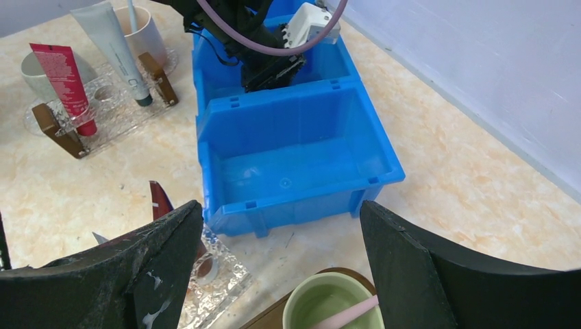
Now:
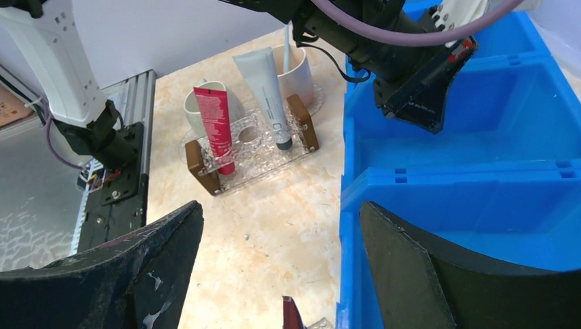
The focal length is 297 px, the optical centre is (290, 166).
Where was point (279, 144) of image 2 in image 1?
[139, 101]
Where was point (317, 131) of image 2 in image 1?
[175, 87]
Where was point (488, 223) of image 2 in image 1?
[307, 133]
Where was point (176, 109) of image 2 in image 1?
[8, 82]
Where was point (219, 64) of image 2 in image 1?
[56, 31]
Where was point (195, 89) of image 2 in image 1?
[33, 46]
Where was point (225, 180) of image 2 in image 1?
[88, 142]
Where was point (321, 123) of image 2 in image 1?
[178, 80]
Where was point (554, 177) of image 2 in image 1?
[331, 88]
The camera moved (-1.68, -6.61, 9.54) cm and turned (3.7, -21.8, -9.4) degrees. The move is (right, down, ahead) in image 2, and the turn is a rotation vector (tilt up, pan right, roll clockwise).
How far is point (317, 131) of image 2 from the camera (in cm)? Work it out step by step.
Same point in image 1: (175, 87)
Lens distortion: small
Without the rotation = (175, 87) rotated by (-3.7, 21.8, 9.4) degrees = (305, 104)
Parallax in y = 104 - 131 = -27 px
Pixels from centre = 104 - 166 = -62 px
Depth = (focal length · move down - pixels from centre · move ahead) / parallax = (297 · (-6.61) - (-62) · 9.54) / (-27) = (-1963.17 - (-591.48)) / (-27) = -1371.69 / (-27) = 50.8 cm
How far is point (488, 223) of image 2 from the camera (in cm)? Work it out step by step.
Same point in image 1: (307, 133)
Lens distortion: small
Without the rotation = (307, 133) rotated by (-3.7, 21.8, 9.4) degrees = (432, 164)
Parallax in y = 164 - 223 = -59 px
Pixels from centre = 164 - 166 = -2 px
Depth = (focal length · move down - pixels from centre · move ahead) / parallax = (297 · (-6.61) - (-2) · 9.54) / (-59) = (-1963.17 - (-19.08)) / (-59) = -1944.09 / (-59) = 33.0 cm
